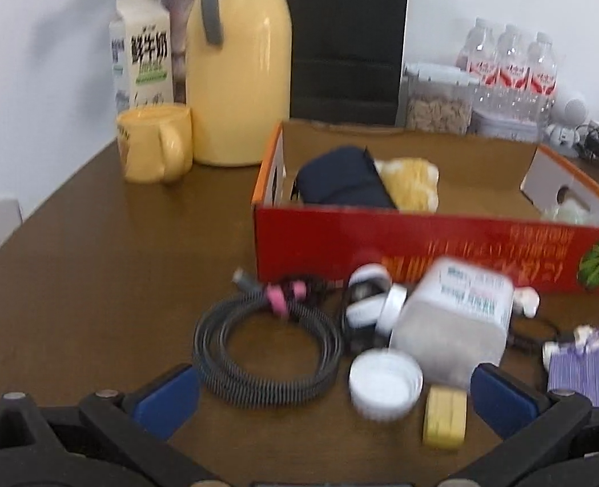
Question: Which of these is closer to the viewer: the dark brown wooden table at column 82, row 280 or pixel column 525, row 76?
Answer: Looks like the dark brown wooden table at column 82, row 280.

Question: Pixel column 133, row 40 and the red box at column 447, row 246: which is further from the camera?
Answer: Pixel column 133, row 40, it's more distant.

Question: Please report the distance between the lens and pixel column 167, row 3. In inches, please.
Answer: Estimated at 21 inches.

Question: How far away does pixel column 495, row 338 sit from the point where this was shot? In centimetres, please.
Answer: Pixel column 495, row 338 sits about 22 centimetres away.

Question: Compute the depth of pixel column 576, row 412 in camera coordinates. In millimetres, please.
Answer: Roughly 76 millimetres.

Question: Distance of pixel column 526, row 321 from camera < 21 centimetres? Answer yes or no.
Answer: No

